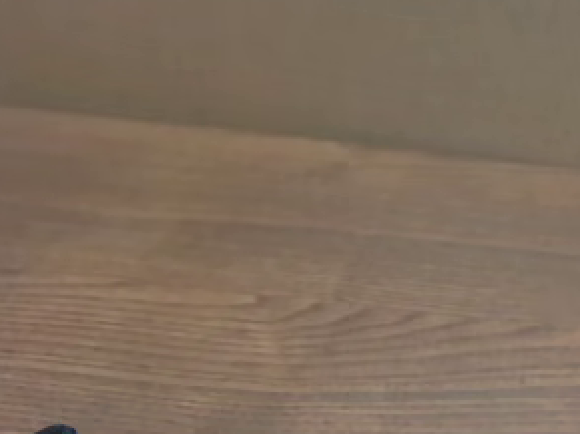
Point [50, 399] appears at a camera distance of 33.4 cm.
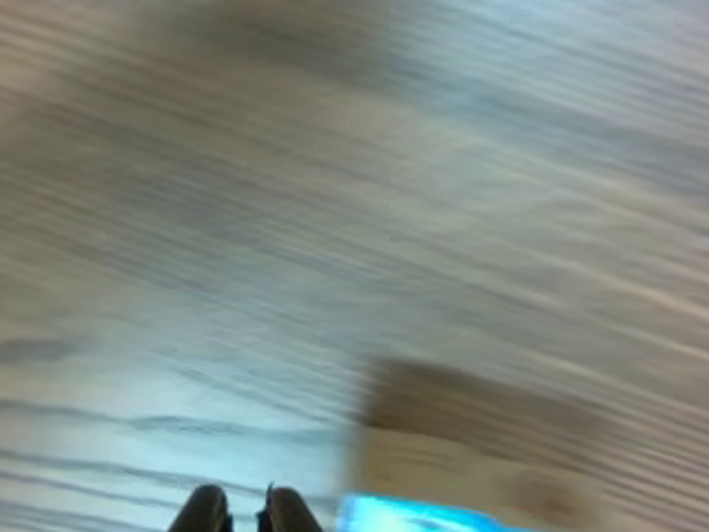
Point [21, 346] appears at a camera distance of 17.9 cm.
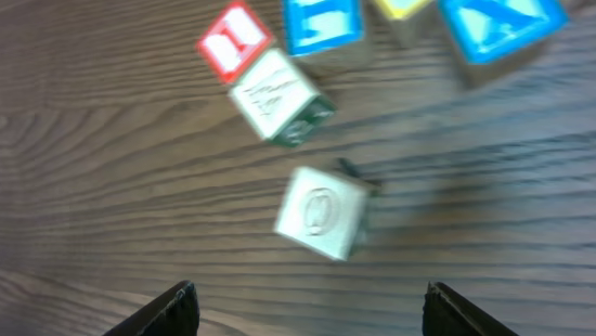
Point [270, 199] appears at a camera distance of 18.6 cm.
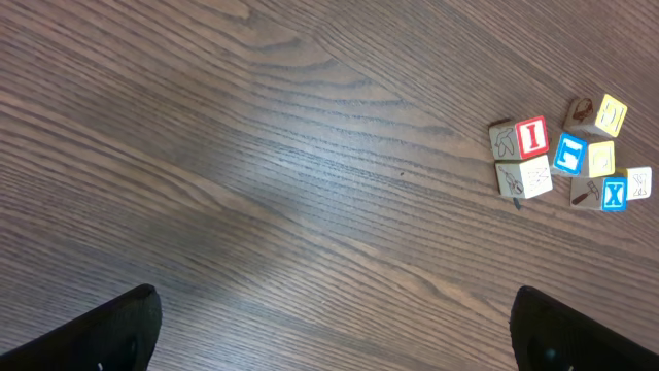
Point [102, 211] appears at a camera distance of 22.0 cm.
